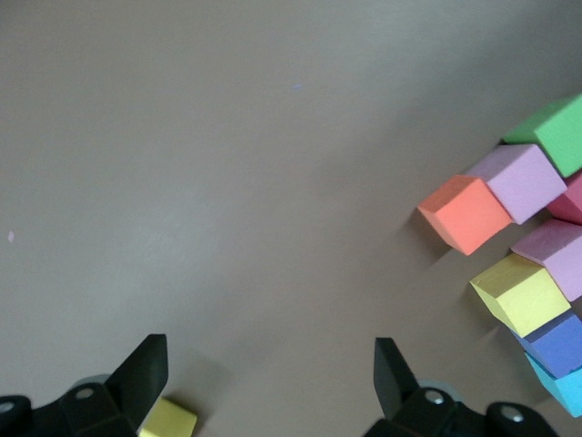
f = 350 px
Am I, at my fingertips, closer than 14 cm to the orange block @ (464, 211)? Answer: Nope.
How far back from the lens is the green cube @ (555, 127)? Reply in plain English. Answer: Looking through the camera, the green cube @ (555, 127) is about 35.0 cm away.
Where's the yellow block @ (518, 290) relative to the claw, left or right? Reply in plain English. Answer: Compared with the jaws, the yellow block @ (518, 290) is off to the right.
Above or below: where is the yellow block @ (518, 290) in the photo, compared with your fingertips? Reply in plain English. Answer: The yellow block @ (518, 290) appears above the fingertips in the photo.
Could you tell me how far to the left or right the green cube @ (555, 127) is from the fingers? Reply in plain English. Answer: Measured sideways from the fingers, the position of the green cube @ (555, 127) is 27.2 cm right.
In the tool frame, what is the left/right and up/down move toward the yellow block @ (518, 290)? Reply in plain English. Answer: In the tool frame, pointing the fingers straight at the yellow block @ (518, 290) calls for a shift of 25.8 cm right and 3.3 cm down.
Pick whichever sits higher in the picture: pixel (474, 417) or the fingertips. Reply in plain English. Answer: In the picture, the fingertips appear higher than pixel (474, 417).
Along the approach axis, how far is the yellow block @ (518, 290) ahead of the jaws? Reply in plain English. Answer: The fingertips would come level with the yellow block @ (518, 290) after a forward move of 22.0 cm.
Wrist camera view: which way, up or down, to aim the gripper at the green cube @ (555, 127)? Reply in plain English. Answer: From the wrist cam's viewpoint, getting the tool on the green cube @ (555, 127) means going up.
